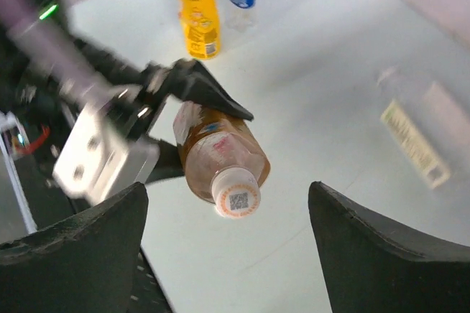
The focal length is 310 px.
Input: Would a stick that only spans the distance from the camera to the bottle near (199, 16) be long enough to touch the white cap near (235, 189) from the camera?
A. no B. yes
Output: B
Input: If y counts upward from the bottom of the image, does max(y of the bottle near (199, 16), y of the white cap near (235, 189)) equal the y of the bottle near (199, 16)?
A. no B. yes
Output: B
Input: Turn the image a quarter turn anticlockwise: which of the bottle near (199, 16) or the white cap near (235, 189) is then nearer the right-hand edge?
A. the white cap B. the bottle
Output: A
Input: Which would a lidar pulse from the camera bounce back from later: the bottle near (199, 16) or the white cap near (235, 189)?
A. the bottle B. the white cap
Output: A
